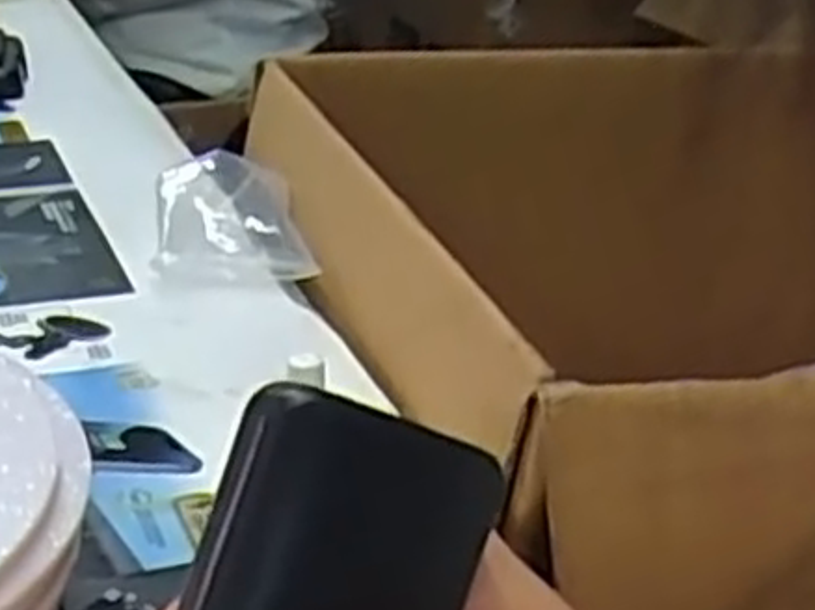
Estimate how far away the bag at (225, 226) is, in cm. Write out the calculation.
Opposite edges: (153, 265), (319, 266)
Actual size: about 8.9 cm
Size in the image = sqrt((319 - 153)^2 + (266 - 265)^2) = 166 px
Focal length: about 1290 px
Depth = focal length * actual size / size in the image = 1290 * 8.9 / 166 = 69.2 cm
